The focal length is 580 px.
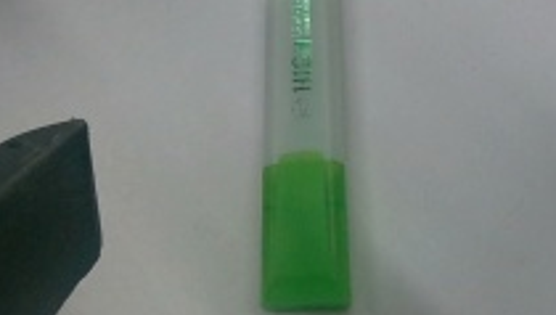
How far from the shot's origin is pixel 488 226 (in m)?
0.16

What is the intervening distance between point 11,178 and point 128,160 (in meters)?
0.12

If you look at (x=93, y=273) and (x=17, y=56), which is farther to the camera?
(x=17, y=56)

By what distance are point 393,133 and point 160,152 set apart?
2.98 inches

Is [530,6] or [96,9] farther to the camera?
[96,9]

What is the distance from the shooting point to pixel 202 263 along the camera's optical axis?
173 mm

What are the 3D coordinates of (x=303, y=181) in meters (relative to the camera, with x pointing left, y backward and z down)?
(-0.007, -0.162, 0.006)

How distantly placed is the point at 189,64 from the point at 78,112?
1.63 inches

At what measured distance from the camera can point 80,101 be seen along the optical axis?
0.678 feet

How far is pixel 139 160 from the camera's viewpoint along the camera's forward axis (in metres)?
0.19

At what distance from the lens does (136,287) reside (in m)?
0.17

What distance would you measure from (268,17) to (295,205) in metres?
0.07

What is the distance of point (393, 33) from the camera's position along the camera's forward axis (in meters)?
0.19

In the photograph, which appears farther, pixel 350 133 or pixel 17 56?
pixel 17 56

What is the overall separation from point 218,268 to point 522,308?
0.277 ft

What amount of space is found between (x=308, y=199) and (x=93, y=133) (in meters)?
0.08

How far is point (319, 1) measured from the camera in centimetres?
18.7

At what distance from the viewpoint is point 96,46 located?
0.22 m

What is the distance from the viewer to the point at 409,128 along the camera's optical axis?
17.8 centimetres

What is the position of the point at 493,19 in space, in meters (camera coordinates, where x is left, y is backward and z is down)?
(-0.074, -0.188, -0.047)

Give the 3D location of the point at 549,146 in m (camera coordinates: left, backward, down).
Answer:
(-0.081, -0.166, -0.003)
